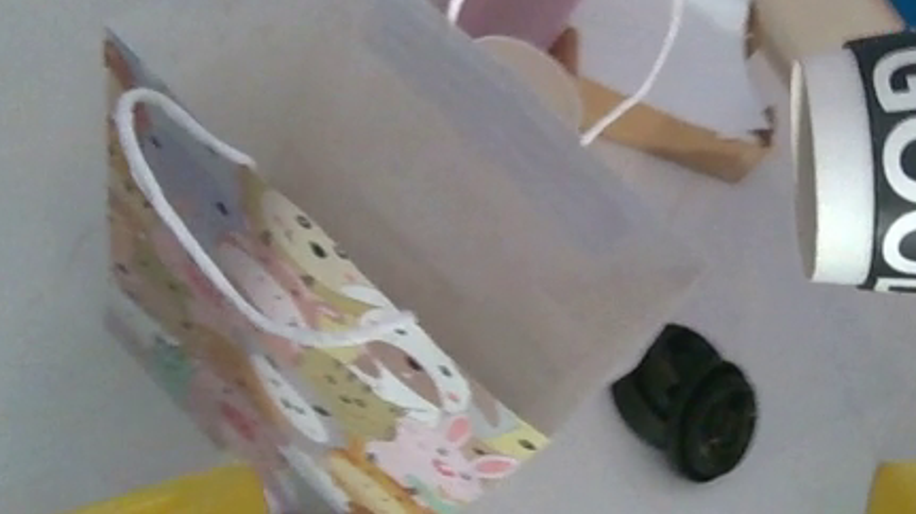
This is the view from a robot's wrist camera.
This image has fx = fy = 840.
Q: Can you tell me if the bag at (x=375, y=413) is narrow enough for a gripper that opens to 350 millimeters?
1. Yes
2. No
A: 1. Yes
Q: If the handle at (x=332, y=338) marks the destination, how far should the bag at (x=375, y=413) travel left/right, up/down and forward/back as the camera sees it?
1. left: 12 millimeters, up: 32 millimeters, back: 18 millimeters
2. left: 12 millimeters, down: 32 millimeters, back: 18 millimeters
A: 1. left: 12 millimeters, up: 32 millimeters, back: 18 millimeters
